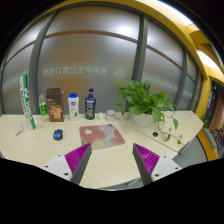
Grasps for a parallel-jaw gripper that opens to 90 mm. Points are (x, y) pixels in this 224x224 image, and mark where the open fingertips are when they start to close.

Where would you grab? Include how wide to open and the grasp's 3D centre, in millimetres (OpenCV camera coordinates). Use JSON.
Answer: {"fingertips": [[51, 137], [64, 135]], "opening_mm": 87, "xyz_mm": [-323, 148, 434]}

